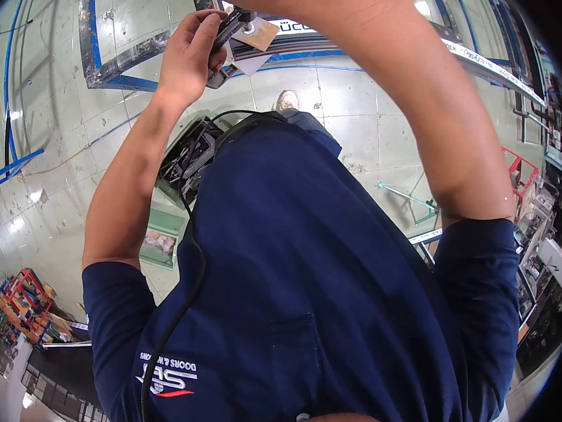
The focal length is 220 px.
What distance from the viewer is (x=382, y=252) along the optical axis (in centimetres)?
15.6

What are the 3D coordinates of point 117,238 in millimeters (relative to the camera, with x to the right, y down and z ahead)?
(-201, 34, 210)

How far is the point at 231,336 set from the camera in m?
0.129

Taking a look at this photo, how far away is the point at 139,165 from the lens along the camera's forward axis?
0.697 feet

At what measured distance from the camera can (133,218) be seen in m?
0.229

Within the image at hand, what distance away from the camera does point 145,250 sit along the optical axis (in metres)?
1.349

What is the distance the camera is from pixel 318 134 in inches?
19.71

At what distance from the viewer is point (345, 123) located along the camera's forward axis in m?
1.309

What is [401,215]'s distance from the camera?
5.571ft

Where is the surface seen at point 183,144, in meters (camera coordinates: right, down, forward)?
(-0.522, -0.368, 1.049)

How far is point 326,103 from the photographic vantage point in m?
1.227

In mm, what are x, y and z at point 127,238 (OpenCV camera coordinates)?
(-198, 36, 227)
